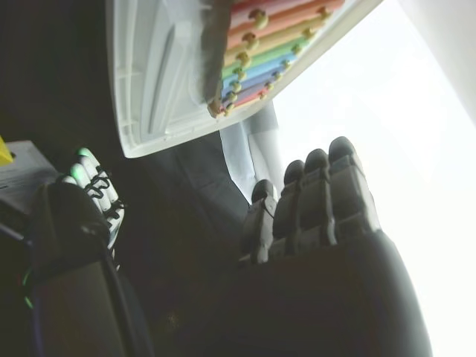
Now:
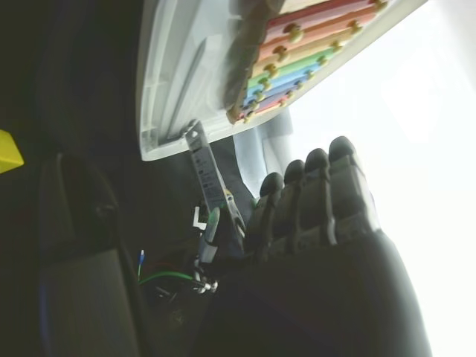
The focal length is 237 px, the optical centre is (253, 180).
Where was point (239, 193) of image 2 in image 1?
[228, 191]
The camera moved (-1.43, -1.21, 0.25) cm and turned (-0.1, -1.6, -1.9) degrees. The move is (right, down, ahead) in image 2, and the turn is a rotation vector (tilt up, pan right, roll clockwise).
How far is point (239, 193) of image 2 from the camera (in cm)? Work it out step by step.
Same point in image 1: (228, 191)
Lens distortion: small
With the camera's turn undone = (228, 191) rotated by (0.1, 1.6, 1.9) degrees = (234, 190)
Shift in x = 234 - 239 = -5 px, too small to triangulate
Estimated depth ~ 80.6 cm
